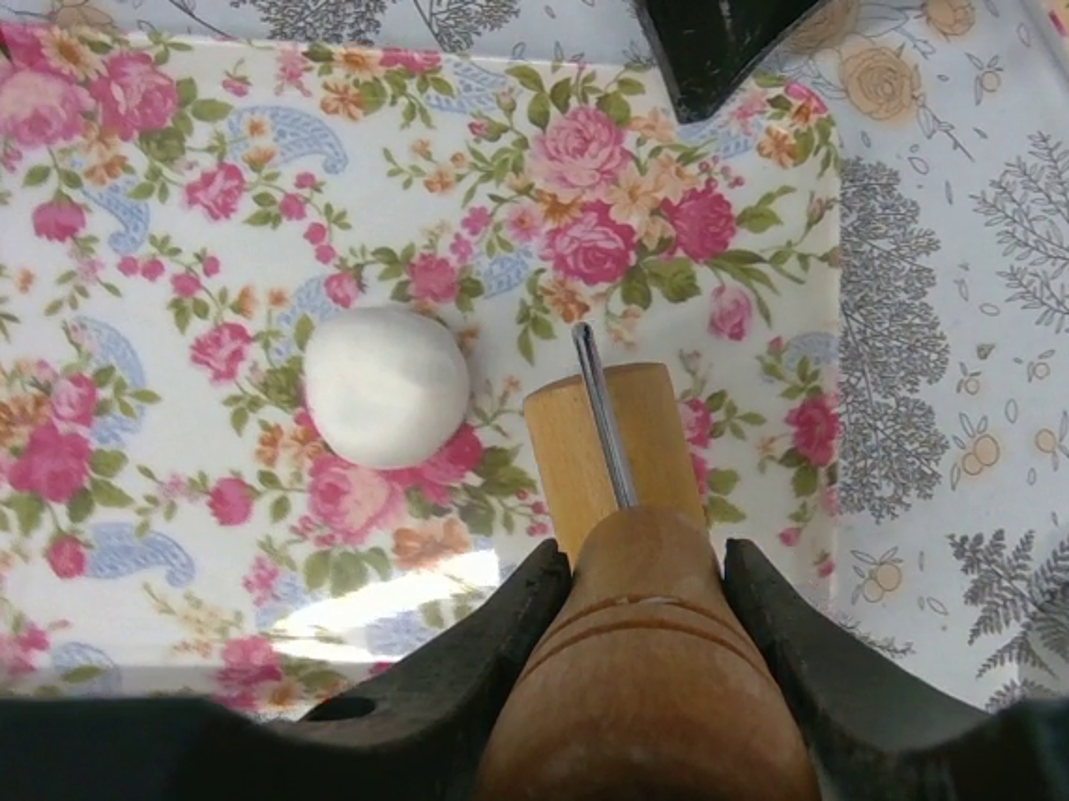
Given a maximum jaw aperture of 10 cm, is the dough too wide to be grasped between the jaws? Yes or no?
no
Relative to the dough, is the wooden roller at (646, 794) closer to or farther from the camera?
closer
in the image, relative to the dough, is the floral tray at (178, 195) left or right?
left
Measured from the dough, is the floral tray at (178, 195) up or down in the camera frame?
up
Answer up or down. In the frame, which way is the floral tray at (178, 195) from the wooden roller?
up
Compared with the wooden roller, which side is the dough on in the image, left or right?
left
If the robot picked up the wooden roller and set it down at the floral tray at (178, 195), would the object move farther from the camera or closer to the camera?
farther
